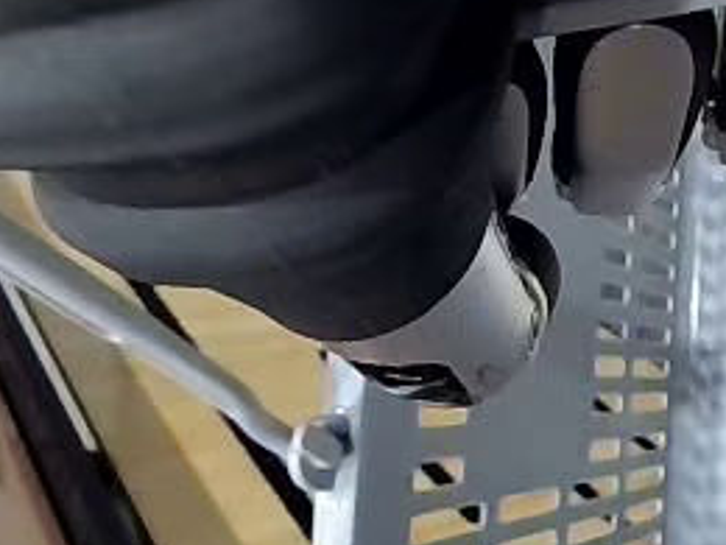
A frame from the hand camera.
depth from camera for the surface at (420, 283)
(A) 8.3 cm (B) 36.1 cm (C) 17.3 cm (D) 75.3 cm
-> (A) 8.3 cm
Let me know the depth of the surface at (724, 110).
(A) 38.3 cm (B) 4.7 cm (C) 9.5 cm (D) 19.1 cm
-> (C) 9.5 cm
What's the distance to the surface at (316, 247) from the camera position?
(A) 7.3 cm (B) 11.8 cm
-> (A) 7.3 cm
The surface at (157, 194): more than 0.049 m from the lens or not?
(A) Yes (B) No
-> (A) Yes
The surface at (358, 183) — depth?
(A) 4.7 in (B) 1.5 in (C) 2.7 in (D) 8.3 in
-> (C) 2.7 in
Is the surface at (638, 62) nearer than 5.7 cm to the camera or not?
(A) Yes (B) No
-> (B) No
